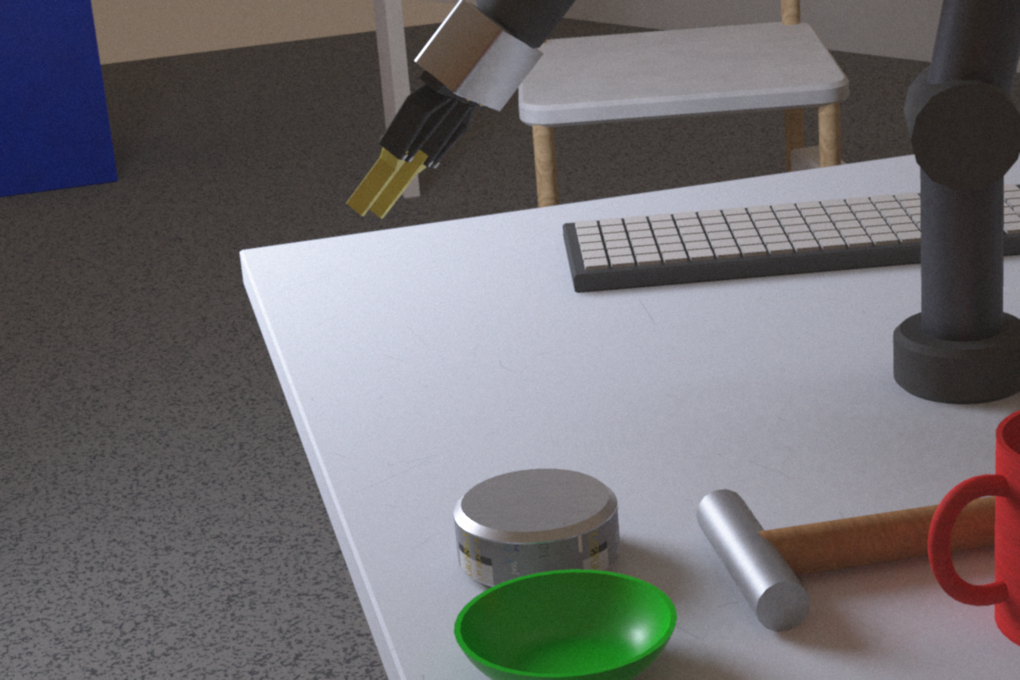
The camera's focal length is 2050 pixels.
The surface at 957,163 sits 1173 mm from the camera.
The image puts the mug at 1005,533 at a depth of 941 mm.
From where the picture was taken, the keyboard at 755,241 is about 1489 mm away.
